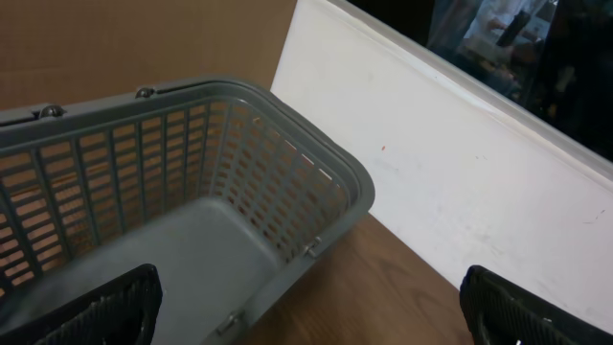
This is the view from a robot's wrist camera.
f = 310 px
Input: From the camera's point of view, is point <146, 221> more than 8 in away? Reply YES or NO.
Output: YES
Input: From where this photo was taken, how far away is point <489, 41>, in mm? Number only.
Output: 523
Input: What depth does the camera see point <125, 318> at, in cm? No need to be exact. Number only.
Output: 8
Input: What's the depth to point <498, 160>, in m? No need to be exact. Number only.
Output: 0.55
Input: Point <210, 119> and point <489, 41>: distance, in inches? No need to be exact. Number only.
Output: 19
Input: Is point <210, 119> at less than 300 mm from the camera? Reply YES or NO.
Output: NO
